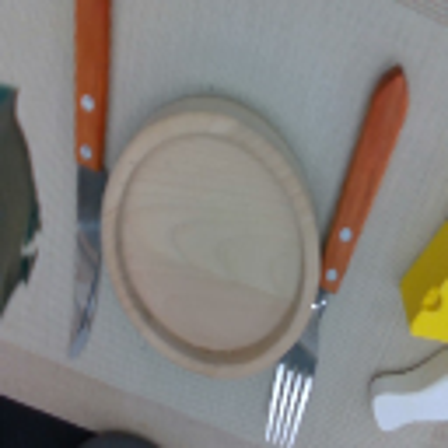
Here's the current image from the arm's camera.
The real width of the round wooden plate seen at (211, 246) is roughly 0.125 m.
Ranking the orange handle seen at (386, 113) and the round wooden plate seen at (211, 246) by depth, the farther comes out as the round wooden plate.
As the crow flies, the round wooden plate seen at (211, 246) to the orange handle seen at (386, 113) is 0.109 m.
